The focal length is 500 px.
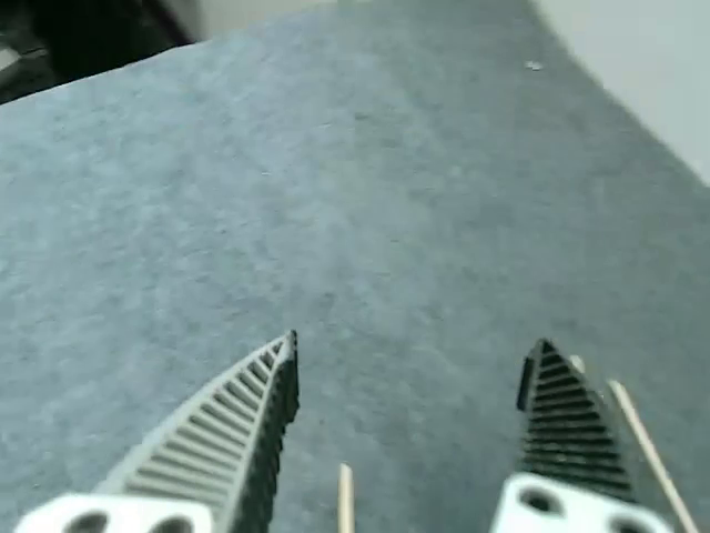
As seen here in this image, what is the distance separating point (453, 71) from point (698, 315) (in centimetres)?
26.2

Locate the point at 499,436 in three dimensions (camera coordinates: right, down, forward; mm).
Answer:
(85, 98, 293)

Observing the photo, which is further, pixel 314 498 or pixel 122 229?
pixel 122 229

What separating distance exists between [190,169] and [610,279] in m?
0.306

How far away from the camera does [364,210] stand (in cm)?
34.5

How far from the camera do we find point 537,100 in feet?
1.383

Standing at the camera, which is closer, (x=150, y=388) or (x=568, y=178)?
(x=150, y=388)

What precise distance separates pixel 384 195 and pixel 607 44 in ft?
0.844

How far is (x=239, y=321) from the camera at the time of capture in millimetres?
306

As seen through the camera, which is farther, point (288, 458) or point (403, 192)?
point (403, 192)

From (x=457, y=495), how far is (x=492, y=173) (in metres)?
0.227

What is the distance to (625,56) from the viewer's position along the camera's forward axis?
428 millimetres

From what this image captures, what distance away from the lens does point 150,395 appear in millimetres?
285

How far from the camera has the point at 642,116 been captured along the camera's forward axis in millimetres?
437

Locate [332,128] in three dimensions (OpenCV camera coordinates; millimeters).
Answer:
(-16, -105, 374)

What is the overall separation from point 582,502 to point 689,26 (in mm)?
438

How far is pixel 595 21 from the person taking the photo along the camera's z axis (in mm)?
434

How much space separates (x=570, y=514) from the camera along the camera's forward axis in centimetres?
6.9

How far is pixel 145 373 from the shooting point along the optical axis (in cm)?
29.0

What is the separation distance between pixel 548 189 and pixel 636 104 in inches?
5.51

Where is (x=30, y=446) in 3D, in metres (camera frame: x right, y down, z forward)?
(-0.172, 0.095, 0.267)
